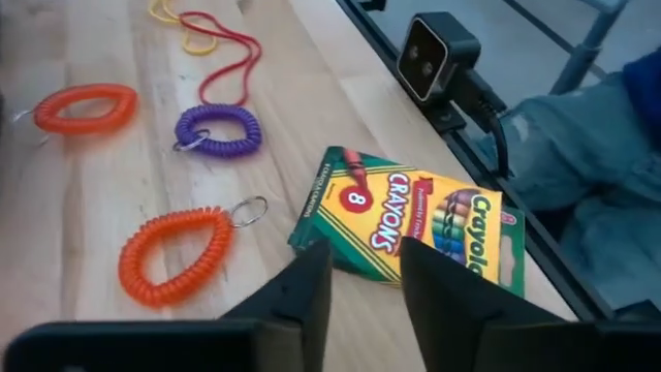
Input: Is the crayon box at <379, 200> to the gripper's left or to its right?
Output: right
Input: For the next grasp on the purple coil at <223, 149>, shift left or shift right?
Output: left
Input: Distance from the jaw tips to the purple coil at <223, 149> along the approach axis? Measure in inches. Digits only.
Output: 4.0
